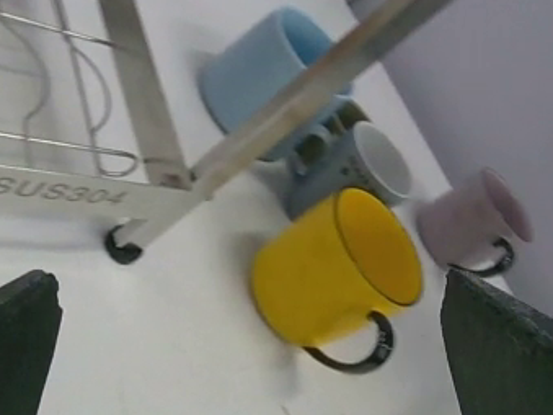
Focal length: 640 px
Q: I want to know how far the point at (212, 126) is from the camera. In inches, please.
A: approx. 20 in
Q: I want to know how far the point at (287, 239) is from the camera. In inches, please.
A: approx. 17 in
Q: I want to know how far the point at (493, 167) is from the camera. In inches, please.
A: approx. 33 in
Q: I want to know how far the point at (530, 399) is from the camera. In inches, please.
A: approx. 4 in
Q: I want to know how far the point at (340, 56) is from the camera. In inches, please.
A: approx. 11 in
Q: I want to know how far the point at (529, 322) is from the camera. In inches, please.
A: approx. 4 in
